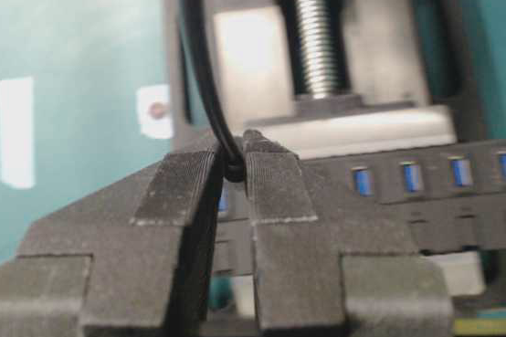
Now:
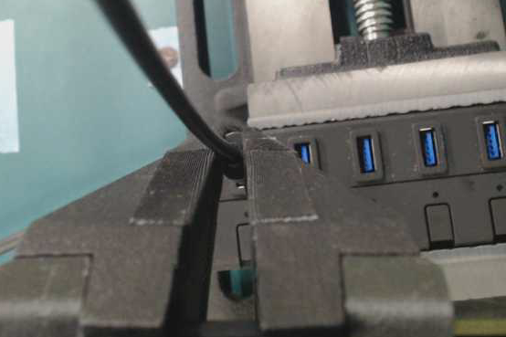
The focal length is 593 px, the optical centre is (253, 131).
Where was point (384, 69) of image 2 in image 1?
[328, 121]
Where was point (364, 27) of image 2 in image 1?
[312, 88]
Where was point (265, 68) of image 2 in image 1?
[236, 119]
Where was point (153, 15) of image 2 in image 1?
[147, 76]
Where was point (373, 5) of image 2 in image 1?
[321, 71]
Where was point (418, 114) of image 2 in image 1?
[354, 157]
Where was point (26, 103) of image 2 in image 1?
[39, 147]
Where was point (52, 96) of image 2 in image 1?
[61, 141]
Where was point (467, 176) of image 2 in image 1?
[391, 204]
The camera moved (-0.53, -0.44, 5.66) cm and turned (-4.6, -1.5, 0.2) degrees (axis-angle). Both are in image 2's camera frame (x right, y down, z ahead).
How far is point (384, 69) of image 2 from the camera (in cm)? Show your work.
Match in image 1: (328, 121)
Lens distortion: small
Without the rotation = (328, 121) rotated by (4.6, 1.5, -0.2) degrees = (344, 73)
Disparity in x = 344 - 384 = -40 px
Pixels from centre = 344 - 253 = 91 px
Depth = (focal length · move right - pixels from centre · move ahead) / disparity = (593 · (-0.53) - 91 · 5.66) / (-40) = (-314.29 - 515.06) / (-40) = -829.35 / (-40) = 20.7 cm
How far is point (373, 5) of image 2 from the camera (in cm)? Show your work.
Match in image 1: (321, 71)
Lens distortion: small
Without the rotation = (321, 71) rotated by (4.6, 1.5, -0.2) degrees = (337, 22)
Disparity in x = 337 - 373 = -36 px
Pixels from centre = 337 - 253 = 84 px
Depth = (focal length · move right - pixels from centre · move ahead) / disparity = (593 · (-0.53) - 84 · 5.66) / (-36) = (-314.29 - 475.44) / (-36) = -789.73 / (-36) = 21.9 cm
